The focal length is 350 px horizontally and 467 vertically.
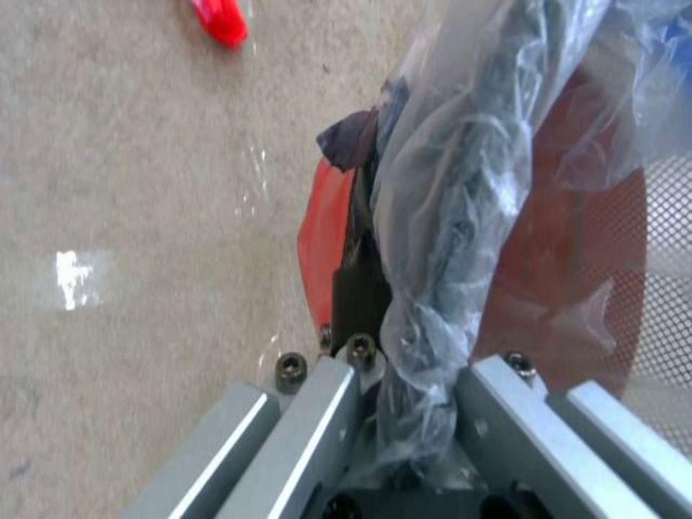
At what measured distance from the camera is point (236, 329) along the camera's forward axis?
0.418m

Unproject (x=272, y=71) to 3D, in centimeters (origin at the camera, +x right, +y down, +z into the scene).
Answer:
(-9.7, -18.4, 46.5)

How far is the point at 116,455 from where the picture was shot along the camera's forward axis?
358mm

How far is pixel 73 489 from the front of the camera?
1.121ft

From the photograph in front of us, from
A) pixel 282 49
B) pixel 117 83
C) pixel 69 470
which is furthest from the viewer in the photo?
pixel 282 49

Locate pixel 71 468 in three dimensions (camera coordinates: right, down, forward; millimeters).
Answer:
(-272, 160, 342)

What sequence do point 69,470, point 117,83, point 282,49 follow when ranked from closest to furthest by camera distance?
1. point 69,470
2. point 117,83
3. point 282,49

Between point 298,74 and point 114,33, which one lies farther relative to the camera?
point 298,74

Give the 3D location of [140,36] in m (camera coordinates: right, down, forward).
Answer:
(-0.237, -0.188, 0.399)

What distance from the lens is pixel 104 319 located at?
364 mm

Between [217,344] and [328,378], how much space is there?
1.167 ft

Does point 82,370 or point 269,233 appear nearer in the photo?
point 82,370

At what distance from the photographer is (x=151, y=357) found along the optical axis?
37.9cm

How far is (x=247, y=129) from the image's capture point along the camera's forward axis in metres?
0.444

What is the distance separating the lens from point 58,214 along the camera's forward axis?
1.163 feet

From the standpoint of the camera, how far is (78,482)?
34.3 centimetres

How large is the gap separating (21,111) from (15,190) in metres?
0.061

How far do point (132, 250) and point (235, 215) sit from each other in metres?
0.114

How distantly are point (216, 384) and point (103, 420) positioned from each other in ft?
0.367

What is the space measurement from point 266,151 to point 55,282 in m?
0.248

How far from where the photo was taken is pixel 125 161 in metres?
0.384

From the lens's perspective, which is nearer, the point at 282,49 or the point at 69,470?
the point at 69,470

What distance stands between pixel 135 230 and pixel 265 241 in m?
0.143
